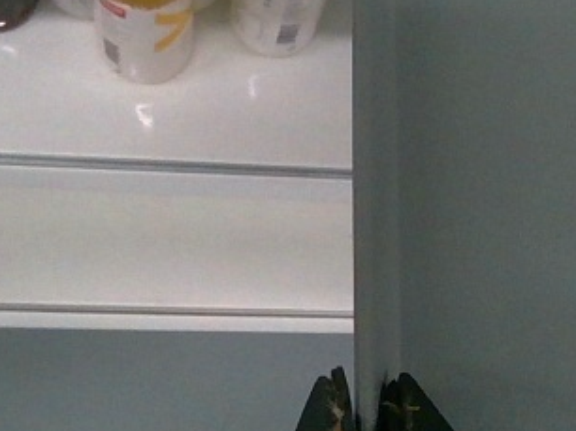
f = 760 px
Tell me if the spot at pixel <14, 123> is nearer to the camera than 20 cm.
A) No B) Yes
A) No
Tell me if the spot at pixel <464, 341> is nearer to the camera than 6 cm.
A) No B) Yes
A) No
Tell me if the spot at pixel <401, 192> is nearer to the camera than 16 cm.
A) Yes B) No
A) Yes
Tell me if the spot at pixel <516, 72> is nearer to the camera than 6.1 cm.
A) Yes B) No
B) No
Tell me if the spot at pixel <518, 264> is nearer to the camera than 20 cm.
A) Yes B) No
A) Yes
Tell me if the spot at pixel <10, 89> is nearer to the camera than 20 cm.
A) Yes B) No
B) No
